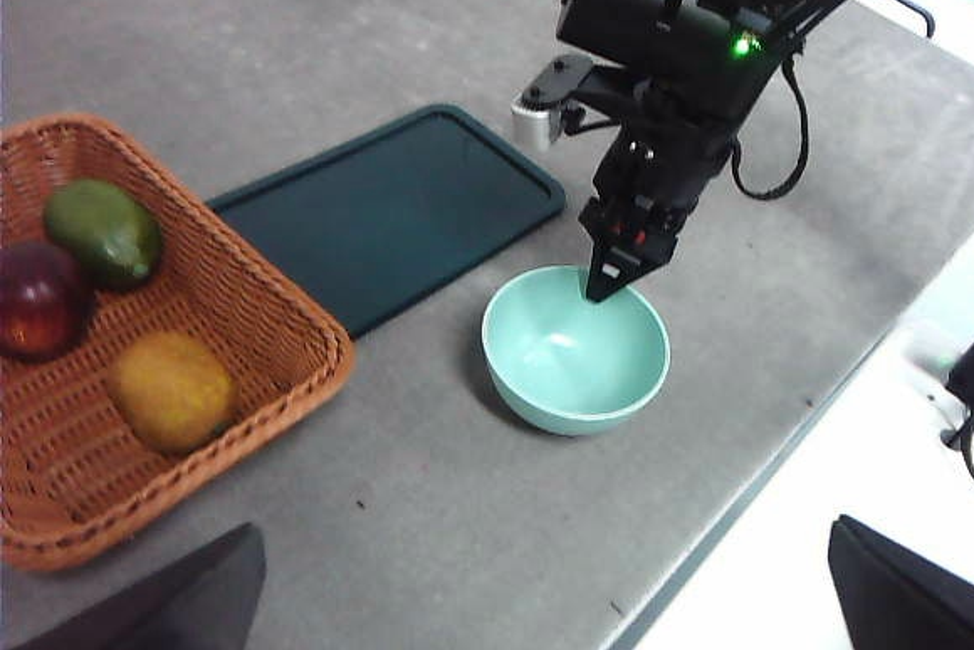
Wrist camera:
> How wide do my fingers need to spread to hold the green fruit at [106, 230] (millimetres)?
49 mm
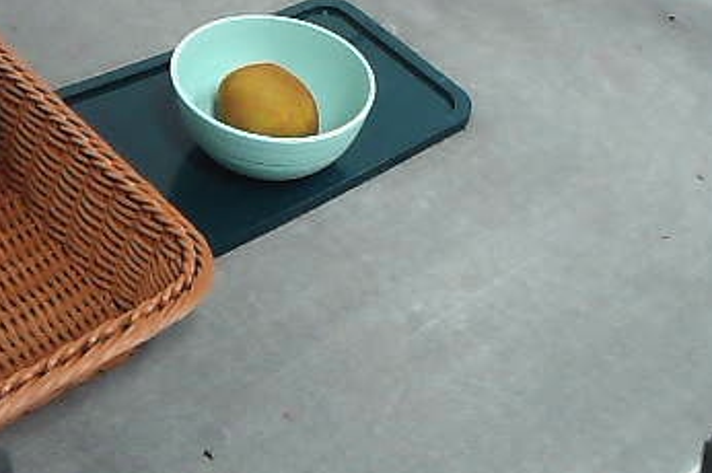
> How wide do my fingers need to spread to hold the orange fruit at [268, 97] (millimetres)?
58 mm
